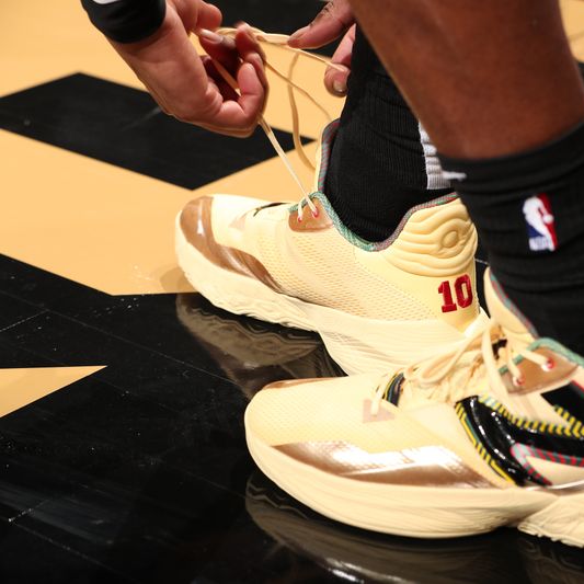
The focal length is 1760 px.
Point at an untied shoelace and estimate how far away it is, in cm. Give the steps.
Pixel: (293, 105)
Edge pixels: (262, 31), (315, 215)
Span in the image = √((315 − 262)² + (215 − 31)²) = 191 px
Actual span ≈ 14.2 cm
Depth = focal length × actual span / span in the image = 1760 × 14.2 / 191 = 130.8 cm
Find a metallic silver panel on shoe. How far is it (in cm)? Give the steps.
Pixel: (388, 465)
Edge pixels: (274, 447), (491, 484)
Span in the image = √((491 − 274)² + (484 − 447)²) = 220 px
Actual span ≈ 13.5 cm
Depth = focal length × actual span / span in the image = 1760 × 13.5 / 220 = 108.0 cm
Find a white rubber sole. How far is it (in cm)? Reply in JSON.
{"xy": [534, 508], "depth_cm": 105.5}
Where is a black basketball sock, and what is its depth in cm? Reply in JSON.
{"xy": [569, 247], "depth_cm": 97.7}
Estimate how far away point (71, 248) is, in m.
1.475
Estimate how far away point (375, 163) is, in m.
1.239
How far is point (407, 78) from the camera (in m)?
0.953
